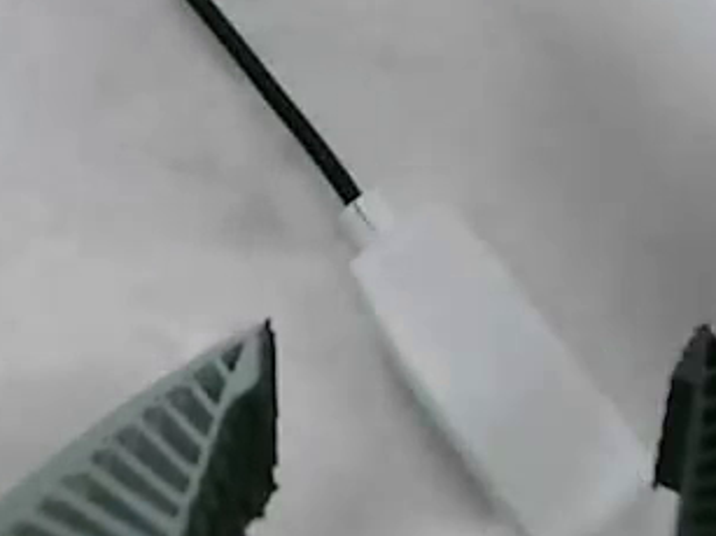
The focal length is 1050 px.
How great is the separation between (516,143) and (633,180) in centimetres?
1.9

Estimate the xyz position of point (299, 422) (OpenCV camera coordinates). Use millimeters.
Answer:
(-10, 26, 179)

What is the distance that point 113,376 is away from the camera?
182 mm

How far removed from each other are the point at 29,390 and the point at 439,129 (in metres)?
0.08

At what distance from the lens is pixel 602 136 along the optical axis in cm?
16.7

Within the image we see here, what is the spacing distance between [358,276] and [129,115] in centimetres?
4.7

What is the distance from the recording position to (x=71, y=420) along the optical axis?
0.18m

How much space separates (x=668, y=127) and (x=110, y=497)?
107 mm

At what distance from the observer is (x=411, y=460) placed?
0.584 ft

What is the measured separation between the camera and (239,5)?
17.1 cm

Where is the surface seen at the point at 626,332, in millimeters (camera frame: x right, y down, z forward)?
(43, 10, 171)

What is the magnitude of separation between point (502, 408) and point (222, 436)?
0.08 m

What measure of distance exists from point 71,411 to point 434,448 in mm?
63

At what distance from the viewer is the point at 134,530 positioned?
3.73 inches

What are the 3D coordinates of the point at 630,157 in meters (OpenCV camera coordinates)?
(0.043, -0.018, 0.167)

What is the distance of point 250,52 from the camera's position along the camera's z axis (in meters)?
0.17

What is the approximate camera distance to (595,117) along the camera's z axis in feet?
0.55

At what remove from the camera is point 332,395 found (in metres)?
0.18
